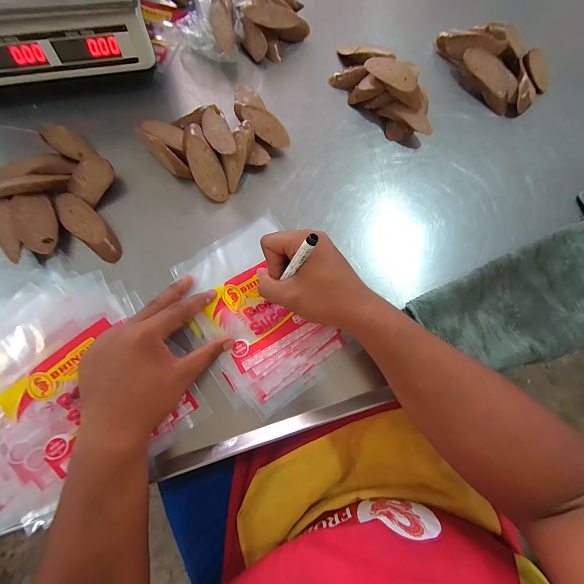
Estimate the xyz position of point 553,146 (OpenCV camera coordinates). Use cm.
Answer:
(42.9, -24.0, 46.2)

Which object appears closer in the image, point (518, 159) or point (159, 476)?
point (159, 476)

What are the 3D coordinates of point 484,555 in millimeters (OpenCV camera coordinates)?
(190, 259, 277)

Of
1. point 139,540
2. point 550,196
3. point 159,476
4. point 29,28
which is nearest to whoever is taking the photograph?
point 139,540

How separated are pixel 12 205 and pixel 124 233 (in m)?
0.12

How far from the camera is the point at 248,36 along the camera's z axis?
448 mm

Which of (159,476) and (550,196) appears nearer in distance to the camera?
(159,476)

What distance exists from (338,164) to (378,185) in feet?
0.22

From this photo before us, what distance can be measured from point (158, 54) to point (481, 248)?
22.84 inches

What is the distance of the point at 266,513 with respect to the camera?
350 mm

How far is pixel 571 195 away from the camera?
43.9 centimetres

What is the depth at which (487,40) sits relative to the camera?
0.45 metres

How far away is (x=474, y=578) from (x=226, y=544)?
0.883 feet

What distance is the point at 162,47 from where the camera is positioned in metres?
0.45

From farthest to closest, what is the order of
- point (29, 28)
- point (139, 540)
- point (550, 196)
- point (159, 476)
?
1. point (550, 196)
2. point (29, 28)
3. point (159, 476)
4. point (139, 540)

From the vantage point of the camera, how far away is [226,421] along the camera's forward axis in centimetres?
32.7

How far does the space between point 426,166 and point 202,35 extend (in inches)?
15.64

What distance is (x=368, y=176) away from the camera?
0.42 metres

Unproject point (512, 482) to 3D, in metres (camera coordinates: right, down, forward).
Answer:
(0.192, 0.167, 0.245)

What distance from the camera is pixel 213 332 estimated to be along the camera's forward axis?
34.6 cm

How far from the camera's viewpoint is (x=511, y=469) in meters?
0.24

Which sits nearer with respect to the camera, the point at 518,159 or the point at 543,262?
the point at 543,262

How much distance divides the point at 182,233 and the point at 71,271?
0.462ft
